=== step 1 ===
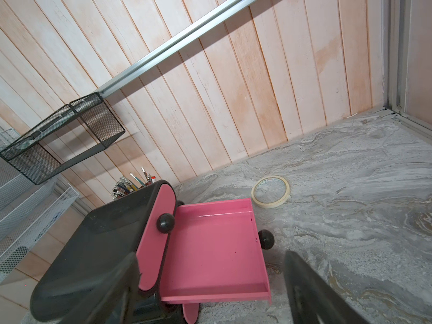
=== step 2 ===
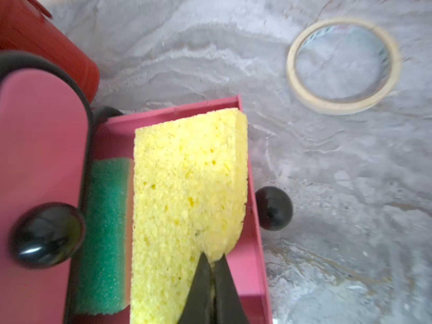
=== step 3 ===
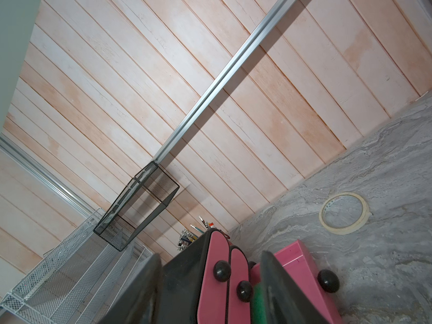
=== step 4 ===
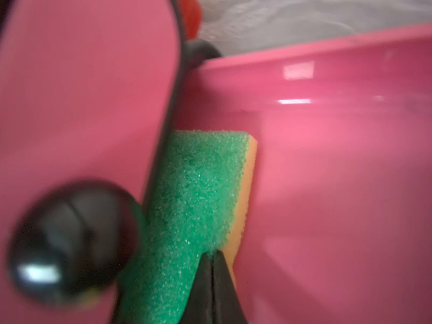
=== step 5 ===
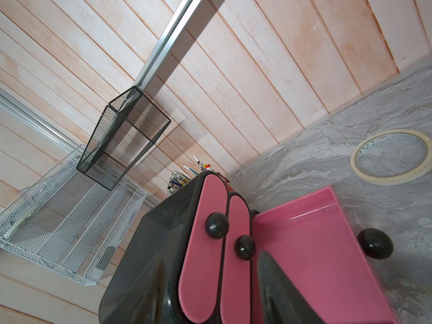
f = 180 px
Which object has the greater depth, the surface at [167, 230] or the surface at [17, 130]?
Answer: The surface at [17, 130].
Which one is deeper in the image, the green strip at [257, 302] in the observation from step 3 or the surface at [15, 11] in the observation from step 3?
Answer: The surface at [15, 11] in the observation from step 3.
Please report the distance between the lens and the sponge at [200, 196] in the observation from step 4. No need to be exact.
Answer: Roughly 4 inches.
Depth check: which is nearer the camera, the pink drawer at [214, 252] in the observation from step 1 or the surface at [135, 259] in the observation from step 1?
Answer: The surface at [135, 259] in the observation from step 1.
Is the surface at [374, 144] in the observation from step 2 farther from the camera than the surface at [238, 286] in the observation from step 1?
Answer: No.
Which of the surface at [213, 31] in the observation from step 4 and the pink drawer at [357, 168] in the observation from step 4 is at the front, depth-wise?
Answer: The pink drawer at [357, 168] in the observation from step 4.
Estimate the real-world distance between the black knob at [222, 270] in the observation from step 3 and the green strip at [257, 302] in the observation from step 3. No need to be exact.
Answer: Roughly 4 inches.
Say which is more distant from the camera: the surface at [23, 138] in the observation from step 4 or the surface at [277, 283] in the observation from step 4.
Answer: The surface at [277, 283] in the observation from step 4.
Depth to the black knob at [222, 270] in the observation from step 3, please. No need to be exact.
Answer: Roughly 12 inches.
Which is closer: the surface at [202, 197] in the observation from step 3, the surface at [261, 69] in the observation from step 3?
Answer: The surface at [261, 69] in the observation from step 3.
